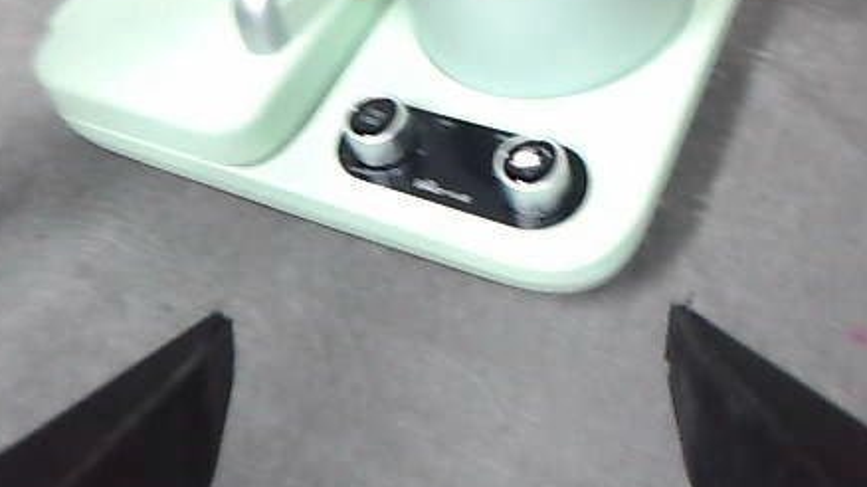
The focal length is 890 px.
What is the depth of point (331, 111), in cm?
47.9
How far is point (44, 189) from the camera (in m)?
0.57
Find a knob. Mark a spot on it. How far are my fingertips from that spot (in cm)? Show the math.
Where the fingertips would meet: pixel (452, 340), depth ≈ 12.3 cm
Knob: pixel (379, 123), depth ≈ 43.8 cm
Forward = object depth - fingertip depth = 43.8 - 12.3 = 31.5 cm
Right of the fingertips ≈ -3.4 cm
Down from the fingertips ≈ -3.1 cm
Straight-line distance = √(forward² + right² + down²) = √(31.5² + (-3.4)² + (-3.1)²) = 31.8 cm
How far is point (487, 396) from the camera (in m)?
0.42
